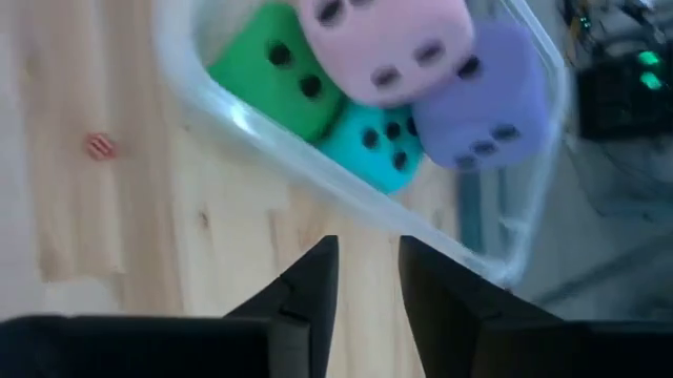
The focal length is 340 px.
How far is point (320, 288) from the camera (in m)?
0.070
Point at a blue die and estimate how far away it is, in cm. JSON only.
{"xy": [372, 143], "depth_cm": 25.6}
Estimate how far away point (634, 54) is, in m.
2.187
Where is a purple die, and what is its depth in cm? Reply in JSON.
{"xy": [480, 116], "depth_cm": 21.6}
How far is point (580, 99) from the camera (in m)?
2.416
